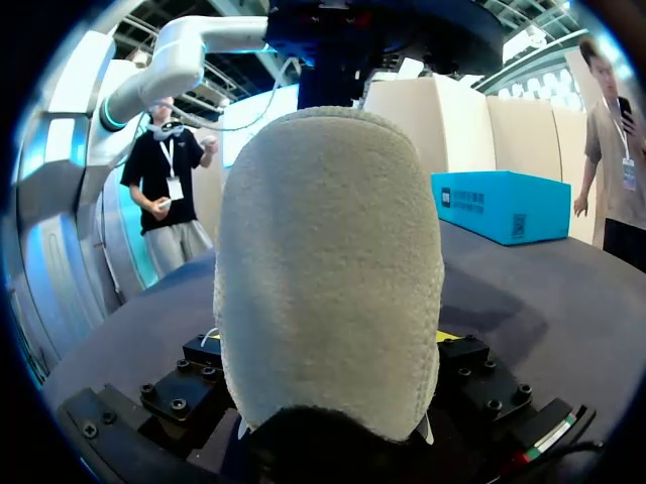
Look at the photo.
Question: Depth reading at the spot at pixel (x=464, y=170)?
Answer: About 145.8 cm.

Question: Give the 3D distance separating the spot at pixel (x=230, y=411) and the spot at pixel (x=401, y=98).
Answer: About 202.5 cm.

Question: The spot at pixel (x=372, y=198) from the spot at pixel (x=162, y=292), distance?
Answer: About 34.0 cm.

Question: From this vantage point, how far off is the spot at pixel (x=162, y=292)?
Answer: About 23.6 cm.

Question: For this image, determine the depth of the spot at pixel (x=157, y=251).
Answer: About 79.4 cm.

